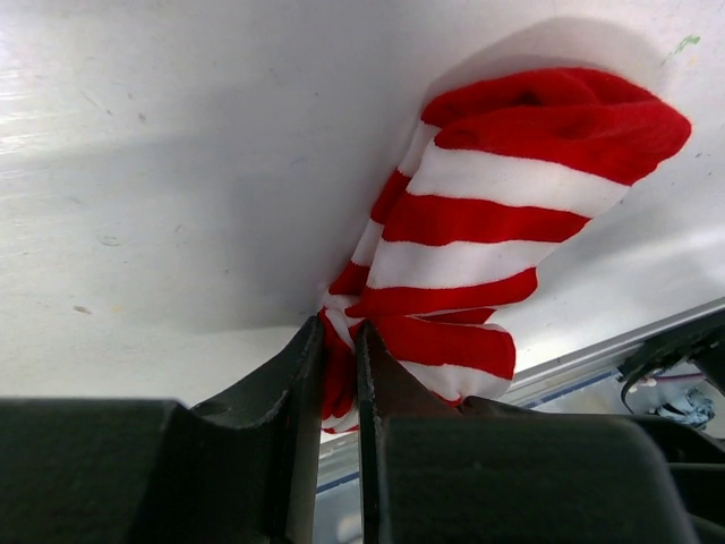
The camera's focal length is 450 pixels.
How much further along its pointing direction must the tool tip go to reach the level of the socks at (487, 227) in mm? 13 millimeters
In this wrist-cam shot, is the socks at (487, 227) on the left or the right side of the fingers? Right
